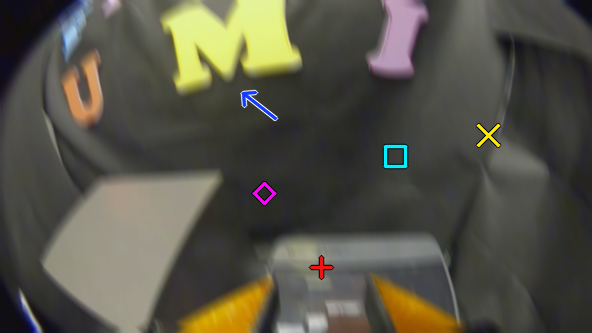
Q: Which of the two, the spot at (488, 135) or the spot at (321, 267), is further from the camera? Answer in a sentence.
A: The spot at (488, 135) is further.
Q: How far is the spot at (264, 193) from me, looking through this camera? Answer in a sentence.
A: The camera is 80.2 cm from the spot at (264, 193).
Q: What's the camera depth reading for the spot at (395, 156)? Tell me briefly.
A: 71.4 cm.
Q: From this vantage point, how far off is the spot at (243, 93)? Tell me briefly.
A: Roughly 57.1 cm from the viewpoint.
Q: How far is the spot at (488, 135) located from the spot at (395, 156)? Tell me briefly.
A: approx 32.8 cm
